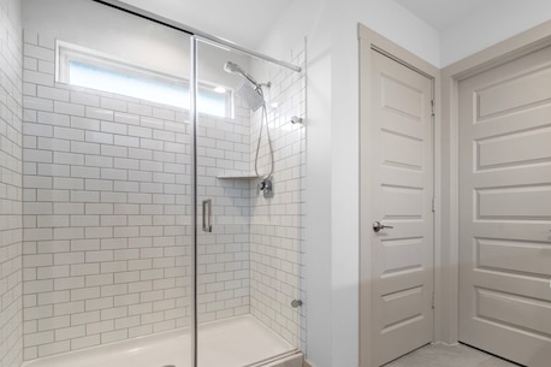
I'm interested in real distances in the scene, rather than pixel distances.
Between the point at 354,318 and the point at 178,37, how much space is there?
2.33m

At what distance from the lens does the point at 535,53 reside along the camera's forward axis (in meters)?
1.64

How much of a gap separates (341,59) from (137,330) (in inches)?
93.4

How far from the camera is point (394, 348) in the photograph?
5.50 ft

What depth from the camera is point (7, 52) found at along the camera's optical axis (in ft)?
5.84

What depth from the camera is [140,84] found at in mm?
2274

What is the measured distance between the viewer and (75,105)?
2051mm

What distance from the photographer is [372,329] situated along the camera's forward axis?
159 centimetres

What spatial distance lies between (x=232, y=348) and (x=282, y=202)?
3.59ft

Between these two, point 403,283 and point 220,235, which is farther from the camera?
point 220,235

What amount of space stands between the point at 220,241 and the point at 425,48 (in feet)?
7.14

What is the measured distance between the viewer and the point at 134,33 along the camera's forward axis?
7.35 ft

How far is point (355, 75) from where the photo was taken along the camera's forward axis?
1692 millimetres

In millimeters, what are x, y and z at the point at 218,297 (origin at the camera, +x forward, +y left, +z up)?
(2251, 460, -976)

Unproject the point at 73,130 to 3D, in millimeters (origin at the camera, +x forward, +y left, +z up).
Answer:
(2032, 1335, 334)

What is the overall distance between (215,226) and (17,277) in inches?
46.8

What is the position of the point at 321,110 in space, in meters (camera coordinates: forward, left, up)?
(1.65, -0.29, 0.43)

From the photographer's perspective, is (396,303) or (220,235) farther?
(220,235)

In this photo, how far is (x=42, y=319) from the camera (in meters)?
1.85

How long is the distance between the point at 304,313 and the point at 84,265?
61.4 inches

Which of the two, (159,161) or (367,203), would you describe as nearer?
(367,203)
